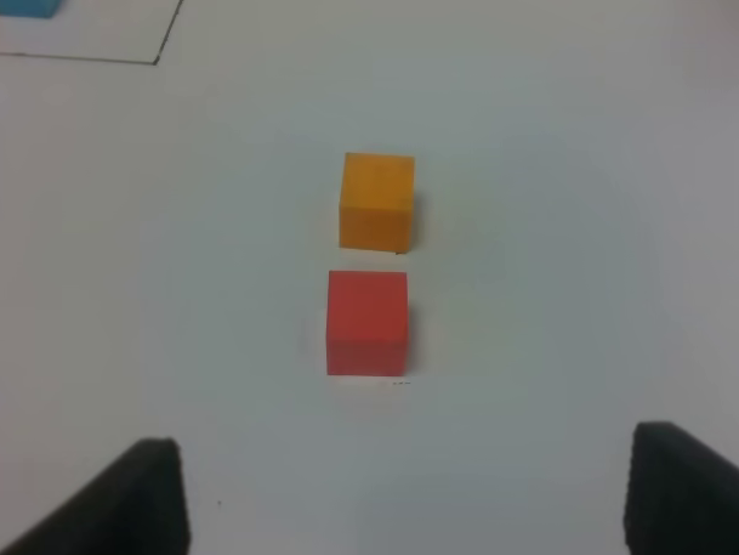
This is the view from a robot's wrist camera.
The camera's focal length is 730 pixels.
Taking depth into account, the spot at pixel column 420, row 324 and the spot at pixel column 485, row 146 are 0.154 m apart.
As the crow flies, the spot at pixel column 615, row 12 to the spot at pixel column 391, row 211 is 0.320 m.
The Euclidean distance from the spot at pixel column 437, row 54 to the spot at pixel column 394, row 486 measures 0.341 m.
